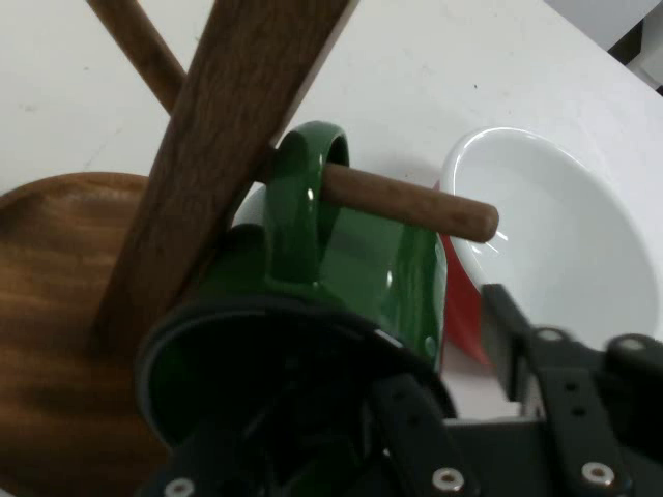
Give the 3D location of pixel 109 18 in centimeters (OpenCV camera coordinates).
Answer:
(-5.5, -5.7, 15.6)

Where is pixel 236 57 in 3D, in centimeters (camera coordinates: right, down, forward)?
(-2.1, -4.1, 13.6)

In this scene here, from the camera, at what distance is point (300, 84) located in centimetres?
13.7

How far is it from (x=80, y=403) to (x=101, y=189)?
9.5 centimetres

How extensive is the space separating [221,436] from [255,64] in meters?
0.077

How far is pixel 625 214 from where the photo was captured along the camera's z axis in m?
0.370

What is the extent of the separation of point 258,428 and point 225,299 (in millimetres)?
39

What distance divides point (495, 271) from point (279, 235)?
0.844 ft

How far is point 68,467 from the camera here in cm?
22.2

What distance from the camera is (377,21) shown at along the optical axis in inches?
18.58

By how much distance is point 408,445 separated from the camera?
0.337 feet

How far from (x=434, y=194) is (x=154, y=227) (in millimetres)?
85

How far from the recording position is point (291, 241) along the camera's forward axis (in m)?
0.154

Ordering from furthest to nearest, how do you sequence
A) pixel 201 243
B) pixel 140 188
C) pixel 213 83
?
1. pixel 140 188
2. pixel 201 243
3. pixel 213 83

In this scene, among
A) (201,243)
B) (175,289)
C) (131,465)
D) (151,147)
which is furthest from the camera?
(151,147)

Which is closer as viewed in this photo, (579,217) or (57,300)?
(57,300)

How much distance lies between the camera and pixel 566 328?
1.181ft

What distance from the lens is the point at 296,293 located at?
0.152 m

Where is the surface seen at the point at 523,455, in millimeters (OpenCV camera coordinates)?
(32, 35, 106)

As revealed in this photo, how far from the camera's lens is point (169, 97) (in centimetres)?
16.5

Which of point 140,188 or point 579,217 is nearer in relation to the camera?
point 140,188

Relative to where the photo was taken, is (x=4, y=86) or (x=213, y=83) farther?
(x=4, y=86)

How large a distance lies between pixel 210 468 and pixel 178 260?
0.094 m
